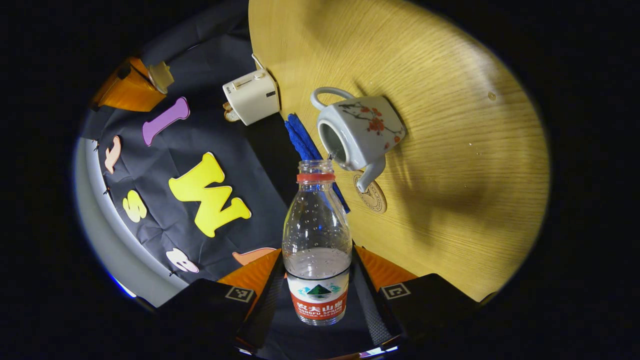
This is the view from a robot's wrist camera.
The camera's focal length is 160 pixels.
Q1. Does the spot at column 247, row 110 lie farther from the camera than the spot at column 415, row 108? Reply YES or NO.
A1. YES

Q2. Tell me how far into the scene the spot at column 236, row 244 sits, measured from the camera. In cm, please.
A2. 54.5

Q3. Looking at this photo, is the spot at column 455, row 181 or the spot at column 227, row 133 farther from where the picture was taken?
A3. spot at column 227, row 133

